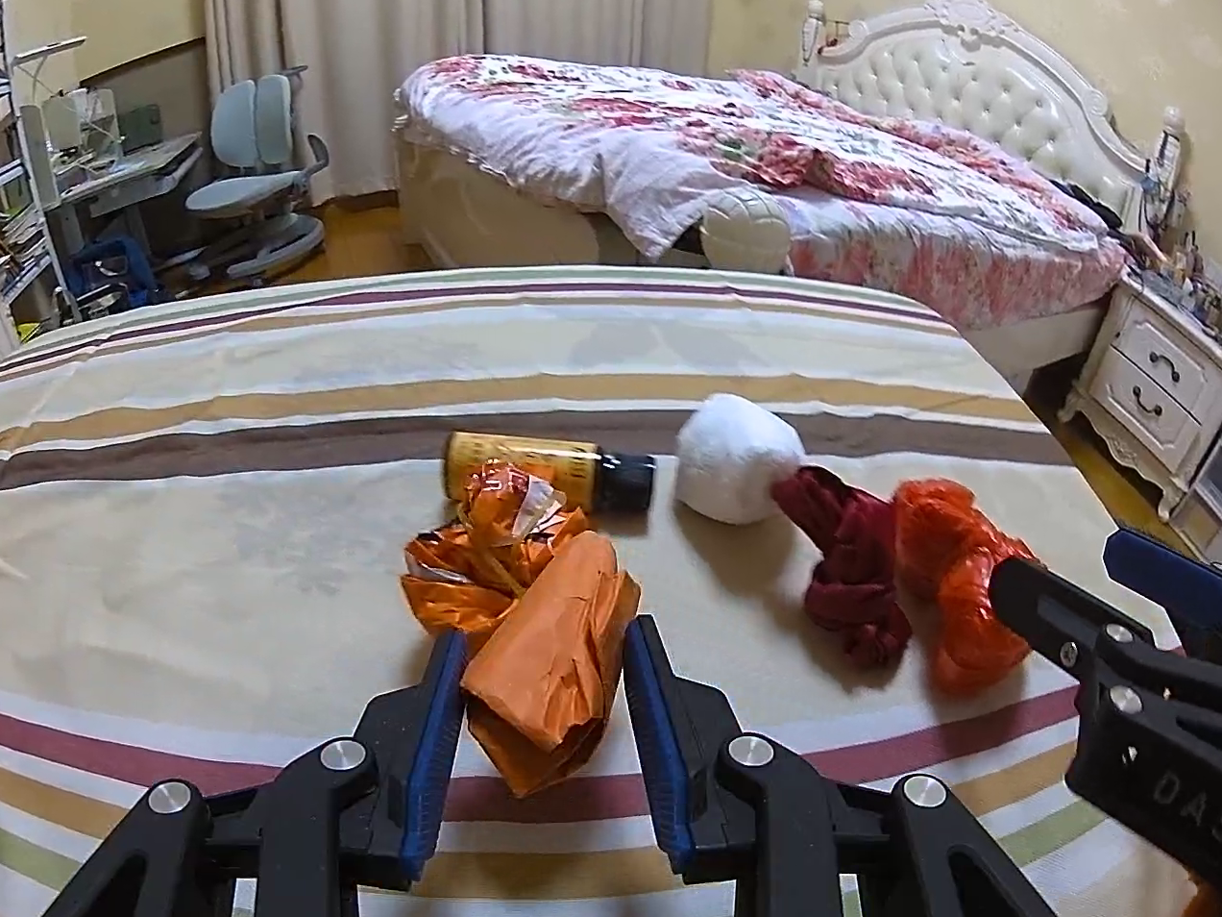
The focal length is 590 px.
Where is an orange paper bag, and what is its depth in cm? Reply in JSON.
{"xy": [544, 676], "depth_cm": 10.4}
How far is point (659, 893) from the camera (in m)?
0.11
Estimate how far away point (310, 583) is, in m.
0.18
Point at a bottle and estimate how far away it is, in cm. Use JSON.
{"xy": [602, 481], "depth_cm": 19.0}
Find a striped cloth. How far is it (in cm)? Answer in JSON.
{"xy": [133, 568], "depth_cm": 18.0}
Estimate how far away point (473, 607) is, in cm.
14.4
